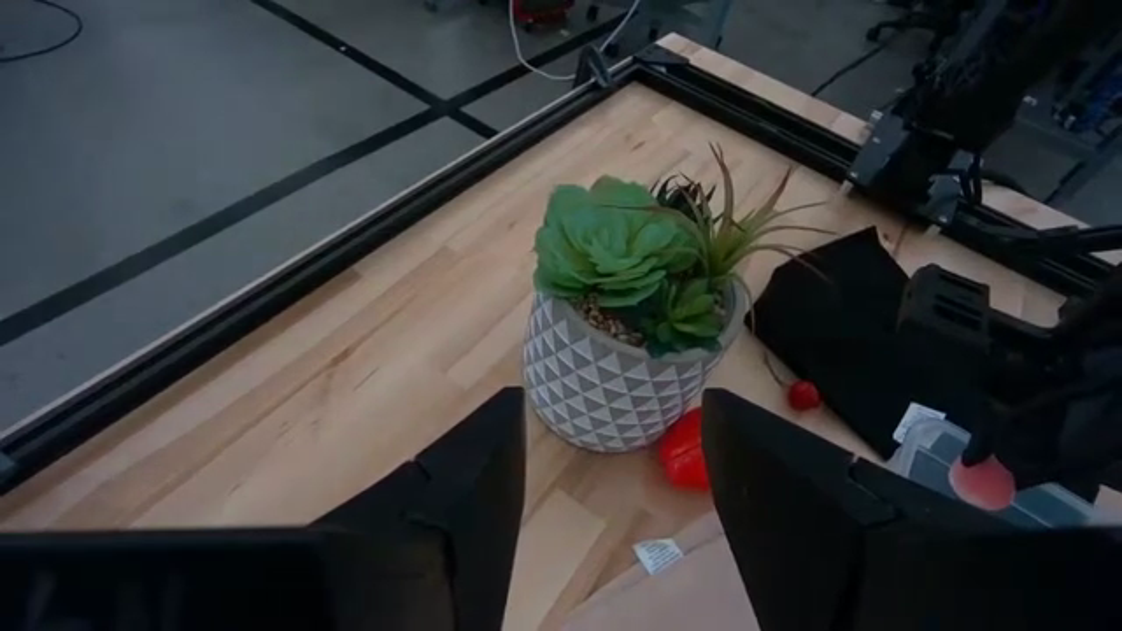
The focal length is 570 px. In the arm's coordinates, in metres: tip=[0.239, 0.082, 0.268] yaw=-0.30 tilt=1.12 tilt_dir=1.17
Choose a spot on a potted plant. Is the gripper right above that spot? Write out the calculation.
Potted plant: pixel (632, 333)
Going straight down, the gripper lands: below the image
Offset right in the image: about 0.060 m
Offset up in the image: about 0.163 m
Image right, in the arm's axes = (cos(yaw), sin(yaw)) = (cos(-0.30), sin(-0.30)) = (0.955, -0.296)
Image up, in the arm's axes = (-sin(yaw), cos(yaw)) = (0.296, 0.955)
Move = offset right * image right + offset up * image up = 0.060 * (0.955, -0.296) + 0.163 * (0.296, 0.955) = (0.106, 0.138) m
New position = tip + move = (0.239, 0.082) + (0.106, 0.138) = (0.345, 0.220) m
Distance to move = sqrt(0.106^2 + 0.138^2) = 0.174 m
Lined up (within 0.02 m)? 0.174 >= 0.02, so no
